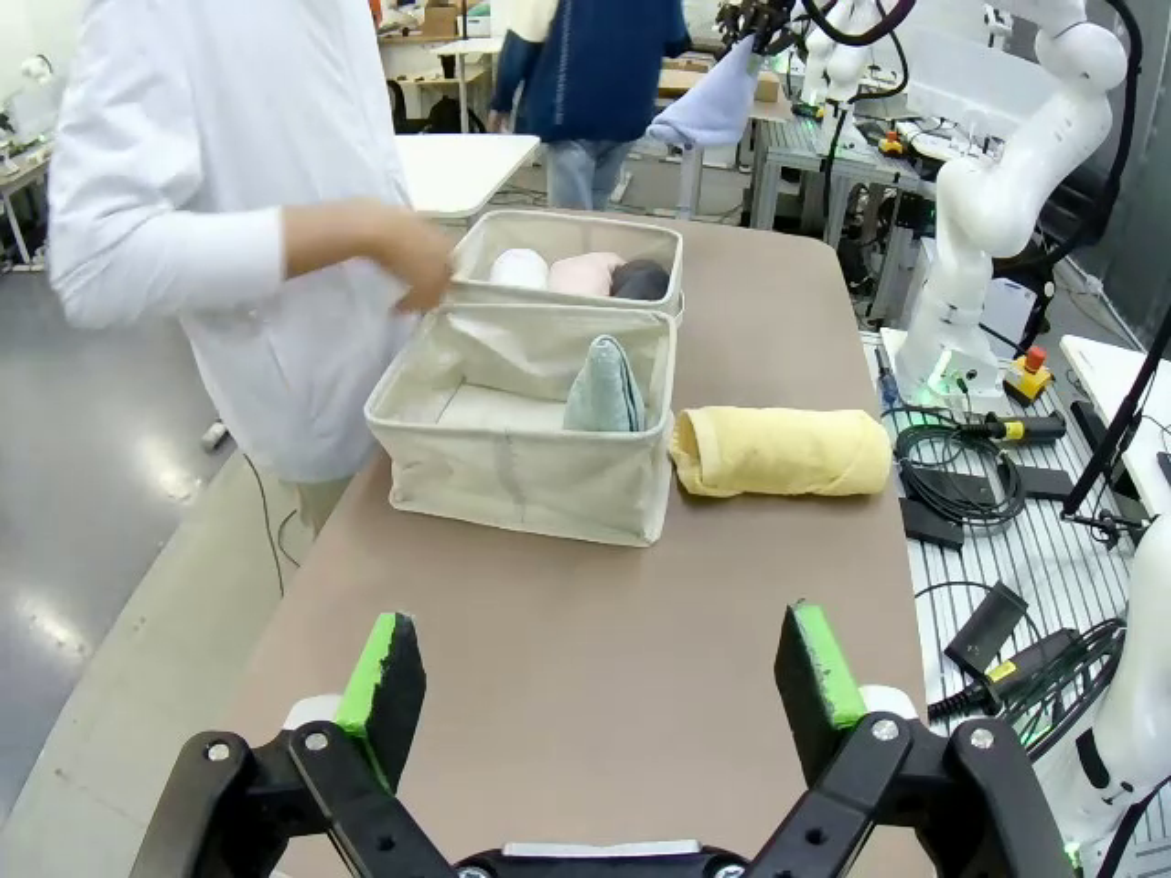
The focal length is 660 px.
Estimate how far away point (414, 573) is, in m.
0.604
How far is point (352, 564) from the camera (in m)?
0.610
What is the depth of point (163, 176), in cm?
47.5
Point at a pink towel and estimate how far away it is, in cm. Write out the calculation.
Position in the image: (579, 275)
Endpoints: (549, 275), (612, 275)
Span in pixels = 612 - 549 = 63 px
Real span ≈ 8.6 cm
Distance from the camera = focal length × real span / span in pixels = 660 × 8.6 / 63 = 90.1 cm
